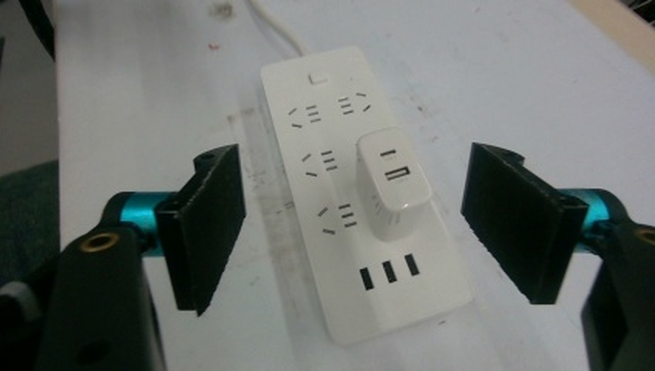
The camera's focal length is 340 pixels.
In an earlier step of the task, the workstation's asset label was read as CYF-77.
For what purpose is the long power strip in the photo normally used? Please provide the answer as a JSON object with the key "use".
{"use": "supplying electricity to several devices at once"}
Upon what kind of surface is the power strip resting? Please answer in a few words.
A white, slightly marked tabletop
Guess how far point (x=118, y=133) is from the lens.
0.284 m.
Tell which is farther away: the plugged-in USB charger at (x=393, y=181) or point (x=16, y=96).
Point (x=16, y=96).
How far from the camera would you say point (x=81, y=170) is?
0.268 m.
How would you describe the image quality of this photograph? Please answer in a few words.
Slightly soft and grainy
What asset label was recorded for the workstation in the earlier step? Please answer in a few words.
CYF-77
